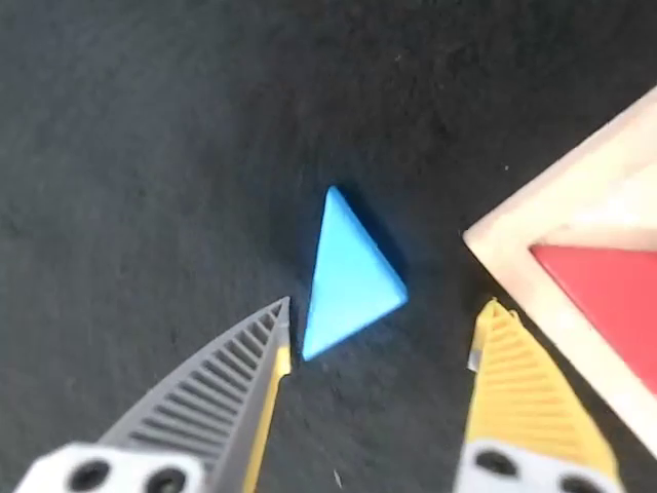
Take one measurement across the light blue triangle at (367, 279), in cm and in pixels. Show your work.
True span ≈ 2.3 cm
Edges: (313, 271), (406, 285)
Apparent span = √((406 − 313)² + (285 − 271)²) = 94 px
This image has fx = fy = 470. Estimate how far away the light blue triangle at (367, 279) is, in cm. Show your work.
Depth = focal length × true span / apparent span = 470 × 2.3 / 94 = 11.5 cm
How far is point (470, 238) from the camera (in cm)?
11.2
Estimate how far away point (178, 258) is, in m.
0.129
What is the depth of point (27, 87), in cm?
12.0
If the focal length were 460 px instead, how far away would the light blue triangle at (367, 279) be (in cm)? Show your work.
Depth = focal length × true span / apparent span = 460 × 2.3 / 94 = 11.3 cm
